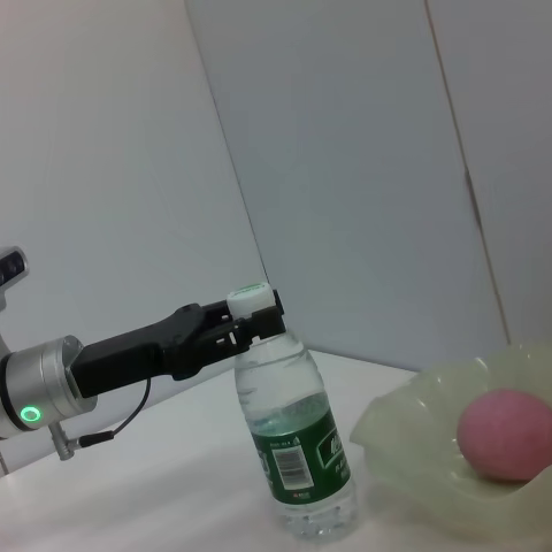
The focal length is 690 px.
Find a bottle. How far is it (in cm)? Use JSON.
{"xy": [282, 393], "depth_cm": 47.0}
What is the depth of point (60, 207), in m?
0.84
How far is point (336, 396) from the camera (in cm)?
72.5
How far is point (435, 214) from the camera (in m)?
0.63
